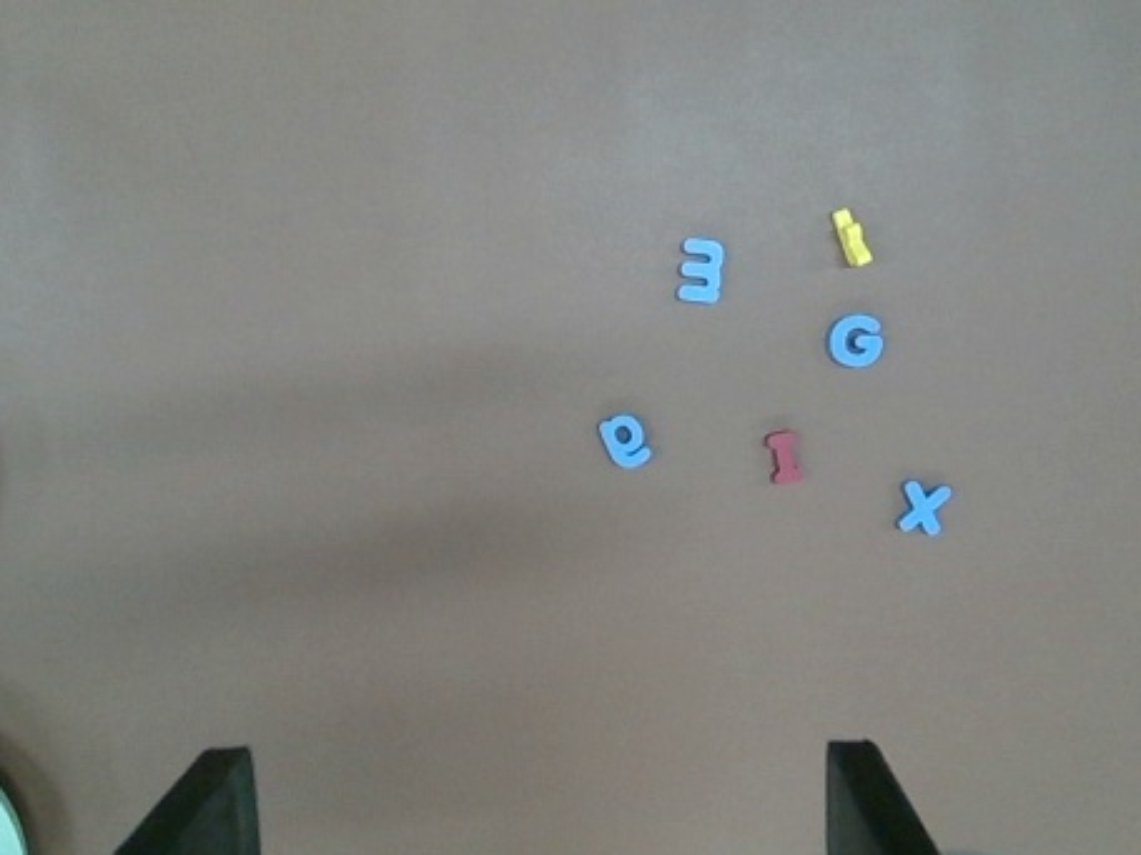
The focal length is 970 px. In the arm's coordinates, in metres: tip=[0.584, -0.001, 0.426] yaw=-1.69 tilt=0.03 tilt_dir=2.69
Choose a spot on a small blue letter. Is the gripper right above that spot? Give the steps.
Small blue letter: at (620, 432)
Spot straight below the gripper: (590, 401)
Gap right in the image ≈ 0.018 m
Gap up in the image ≈ -0.019 m
Image right, in the arm's axes = (cos(yaw), sin(yaw)) = (cos(-1.69), sin(-1.69)) = (-0.119, -0.993)
Image up, in the arm's axes = (-sin(yaw), cos(yaw)) = (0.993, -0.119)
Move = gap right × image right + gap up × image up = 0.018 × (-0.119, -0.993) + (-0.019) × (0.993, -0.119) = (-0.021, -0.016) m
Target = tip + move = (0.584, -0.001) + (-0.021, -0.016) = (0.563, -0.017) m
Distance to move = √((-0.021)² + (-0.016)²) = 0.026 m
Lined up (within 0.02 m)? 0.026 ≥ 0.02, so no
